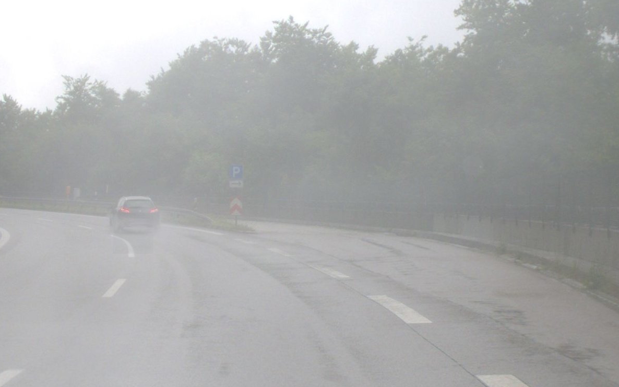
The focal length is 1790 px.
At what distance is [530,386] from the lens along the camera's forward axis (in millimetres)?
13842

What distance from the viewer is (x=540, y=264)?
4048 cm

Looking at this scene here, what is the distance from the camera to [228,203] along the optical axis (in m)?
73.7

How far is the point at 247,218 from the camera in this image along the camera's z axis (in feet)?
242

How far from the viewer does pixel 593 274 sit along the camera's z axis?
32.4 m

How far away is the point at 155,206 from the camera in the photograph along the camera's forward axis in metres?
72.6

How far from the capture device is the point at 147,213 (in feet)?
238

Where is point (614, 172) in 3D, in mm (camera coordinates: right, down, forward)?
(9429, -656, 55458)

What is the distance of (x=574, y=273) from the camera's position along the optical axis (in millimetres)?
34119

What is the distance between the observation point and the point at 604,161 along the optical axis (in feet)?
181
